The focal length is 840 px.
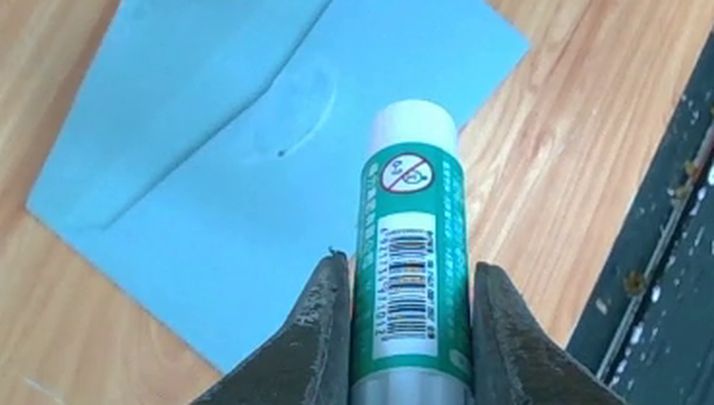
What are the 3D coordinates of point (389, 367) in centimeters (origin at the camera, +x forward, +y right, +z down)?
(11.8, 0.5, 2.3)

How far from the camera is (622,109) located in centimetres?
42.6

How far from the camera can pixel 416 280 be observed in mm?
129

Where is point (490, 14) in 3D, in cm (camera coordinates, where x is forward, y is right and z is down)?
(41.8, 6.8, -9.5)

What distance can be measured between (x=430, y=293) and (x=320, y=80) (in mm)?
289

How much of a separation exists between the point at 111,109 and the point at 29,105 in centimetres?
3.6

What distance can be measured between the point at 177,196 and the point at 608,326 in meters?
0.224

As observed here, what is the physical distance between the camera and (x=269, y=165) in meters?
0.400

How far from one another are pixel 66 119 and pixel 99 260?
0.213 ft

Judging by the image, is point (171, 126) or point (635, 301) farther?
point (635, 301)

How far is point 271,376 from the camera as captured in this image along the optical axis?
94 mm

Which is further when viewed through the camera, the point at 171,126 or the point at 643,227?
the point at 643,227

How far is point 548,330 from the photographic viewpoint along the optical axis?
0.414 m

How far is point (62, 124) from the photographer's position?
1.290ft

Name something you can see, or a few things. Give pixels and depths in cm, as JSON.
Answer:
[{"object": "glue stick", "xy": [409, 270], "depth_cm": 13.0}, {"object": "envelope", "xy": [269, 124], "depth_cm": 40.0}]

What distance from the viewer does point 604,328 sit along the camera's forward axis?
422 millimetres

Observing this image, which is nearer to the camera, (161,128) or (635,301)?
(161,128)

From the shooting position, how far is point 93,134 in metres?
0.393
